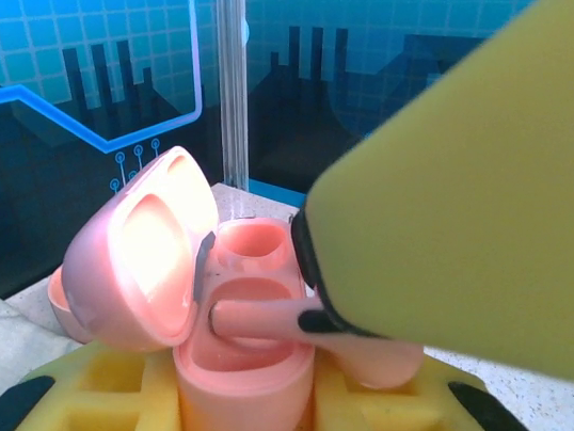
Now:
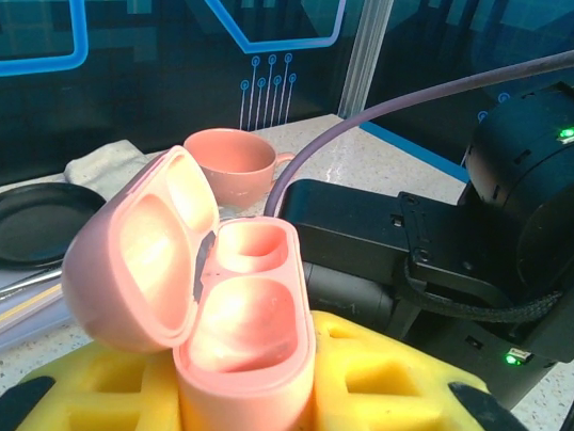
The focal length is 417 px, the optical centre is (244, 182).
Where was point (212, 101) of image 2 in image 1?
[82, 212]
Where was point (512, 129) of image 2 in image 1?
moved
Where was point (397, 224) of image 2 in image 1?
moved
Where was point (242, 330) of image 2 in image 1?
moved
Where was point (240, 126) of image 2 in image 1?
hidden
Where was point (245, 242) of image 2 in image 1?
moved
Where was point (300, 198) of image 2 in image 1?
moved
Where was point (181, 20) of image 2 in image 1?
[19, 141]
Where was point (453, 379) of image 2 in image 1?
on the gripper
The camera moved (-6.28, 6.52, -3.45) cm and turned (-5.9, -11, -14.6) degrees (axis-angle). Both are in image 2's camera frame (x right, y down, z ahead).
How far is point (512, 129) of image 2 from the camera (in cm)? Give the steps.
Same point in image 1: it moved, so can't triangulate
Depth by eye ≈ 14.9 cm
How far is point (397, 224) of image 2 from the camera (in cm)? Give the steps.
Same point in image 1: it moved, so can't triangulate
Depth by eye ≈ 16.6 cm
